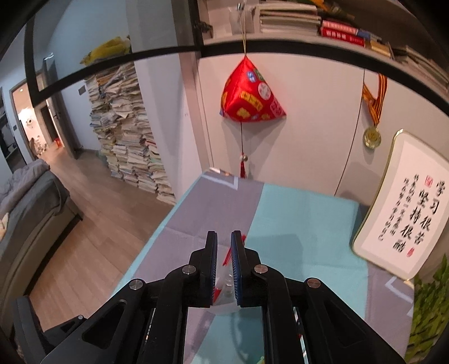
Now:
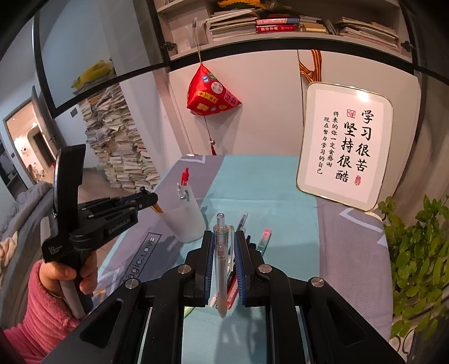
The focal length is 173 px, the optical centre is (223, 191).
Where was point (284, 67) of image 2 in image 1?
[345, 85]
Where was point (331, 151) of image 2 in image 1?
[399, 219]
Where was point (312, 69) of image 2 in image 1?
[375, 96]
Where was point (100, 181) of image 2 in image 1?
[101, 167]
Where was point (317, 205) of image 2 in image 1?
[368, 275]
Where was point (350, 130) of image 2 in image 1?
[422, 200]
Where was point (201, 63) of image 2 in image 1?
[245, 55]
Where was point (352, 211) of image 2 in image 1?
[395, 281]
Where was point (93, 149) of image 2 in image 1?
[96, 133]
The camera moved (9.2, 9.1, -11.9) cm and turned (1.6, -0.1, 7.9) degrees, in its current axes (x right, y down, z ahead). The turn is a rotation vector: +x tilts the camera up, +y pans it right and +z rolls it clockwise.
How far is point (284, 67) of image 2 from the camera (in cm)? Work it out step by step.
Match in image 1: (345, 85)
Lens distortion: too large to triangulate
Depth ≈ 44.5 cm
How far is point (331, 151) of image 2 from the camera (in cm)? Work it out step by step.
Match in image 1: (399, 219)
Lens distortion: too large to triangulate
Depth ≈ 29.3 cm
